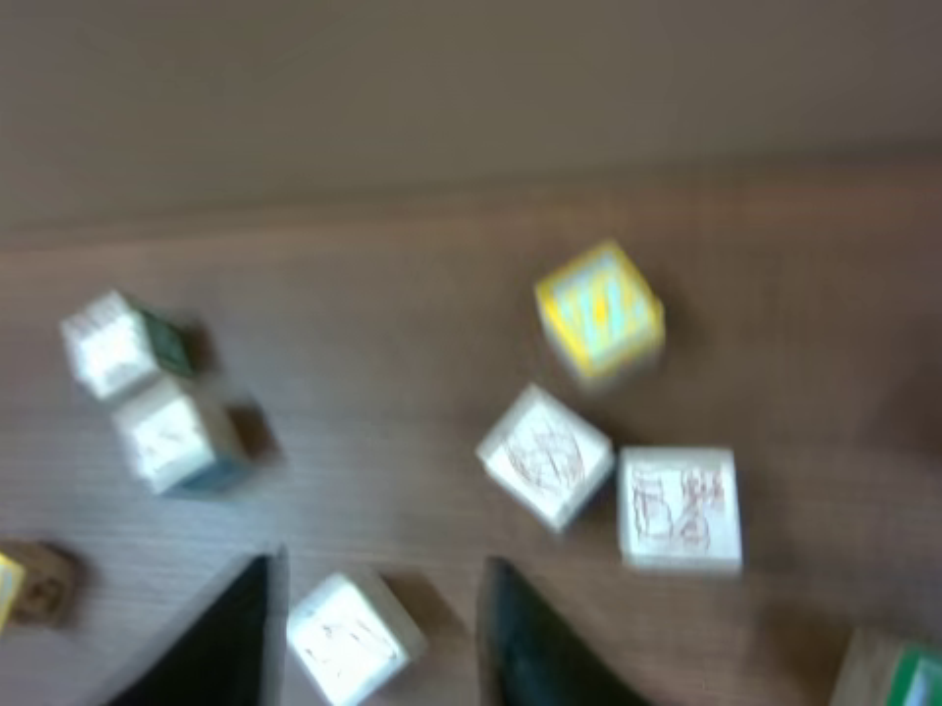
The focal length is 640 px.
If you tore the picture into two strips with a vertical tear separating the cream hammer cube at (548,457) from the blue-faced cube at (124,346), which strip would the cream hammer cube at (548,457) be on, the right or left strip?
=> Right.
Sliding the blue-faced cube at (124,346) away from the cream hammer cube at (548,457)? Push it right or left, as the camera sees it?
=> Left.
